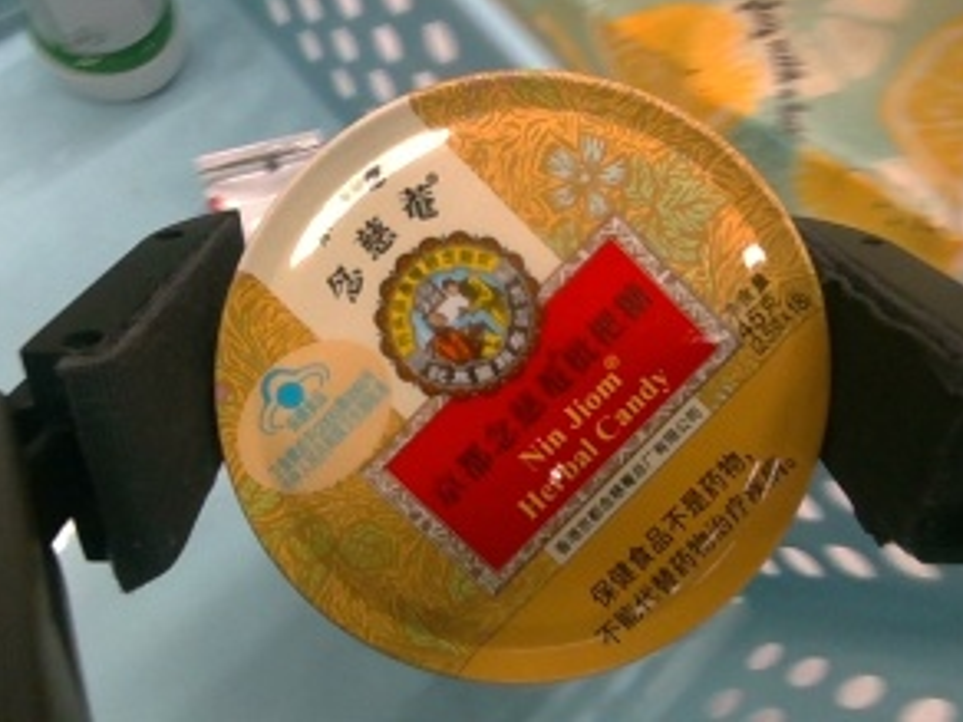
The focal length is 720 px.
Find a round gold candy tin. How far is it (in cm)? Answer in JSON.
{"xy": [522, 377], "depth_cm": 7.5}
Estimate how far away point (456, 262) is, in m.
0.073
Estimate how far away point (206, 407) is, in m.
0.082
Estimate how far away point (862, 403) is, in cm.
7.8
